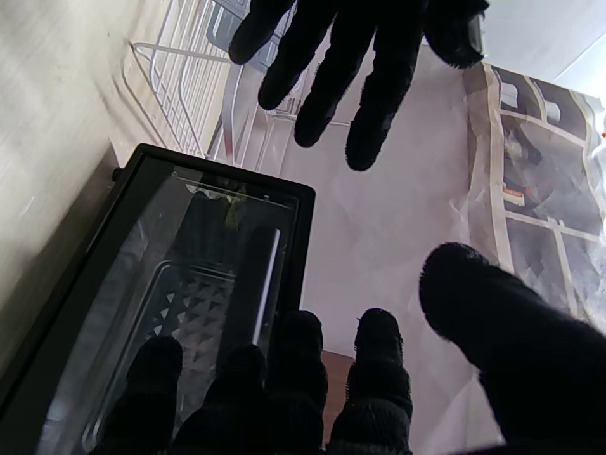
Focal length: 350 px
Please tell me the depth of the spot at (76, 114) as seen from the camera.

23.9 cm

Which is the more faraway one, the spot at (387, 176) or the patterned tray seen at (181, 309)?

the spot at (387, 176)

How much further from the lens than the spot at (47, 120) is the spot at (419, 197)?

59.9 cm

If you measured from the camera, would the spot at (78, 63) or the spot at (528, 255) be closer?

the spot at (78, 63)

